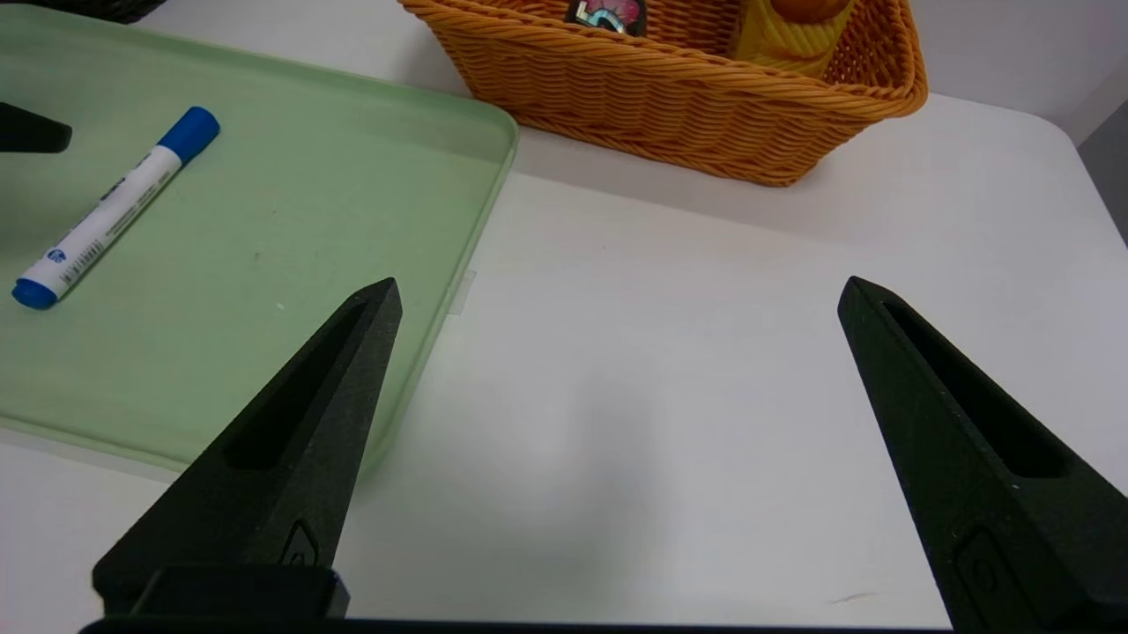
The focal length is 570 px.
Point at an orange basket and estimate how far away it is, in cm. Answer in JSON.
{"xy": [648, 95], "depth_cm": 32.3}
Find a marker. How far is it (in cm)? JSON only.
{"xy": [45, 283], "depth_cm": 25.6}
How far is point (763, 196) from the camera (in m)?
0.366
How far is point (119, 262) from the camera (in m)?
0.284
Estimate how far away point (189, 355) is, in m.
0.259
